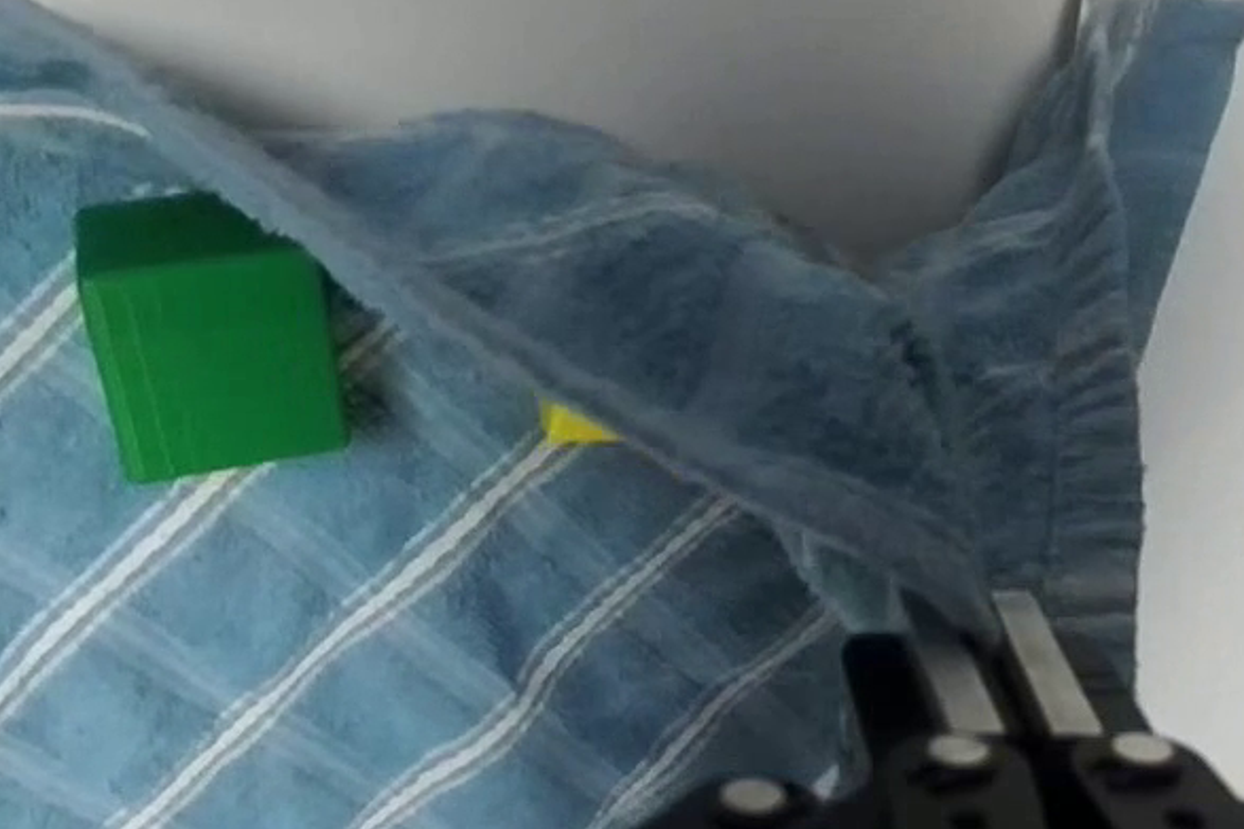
- Report the depth value at the green block at pixel (200, 289). Answer in cm.
= 31.8
- Find the true width of the green block at pixel (200, 289). Answer in cm.
= 5.0
- How far is the blue towel at pixel (255, 709) from where the picture was taken, in cm?
= 41.5
- Judging from the image, how far is the blue towel at pixel (255, 709) from the green block at pixel (200, 289), in cm?
= 14.4
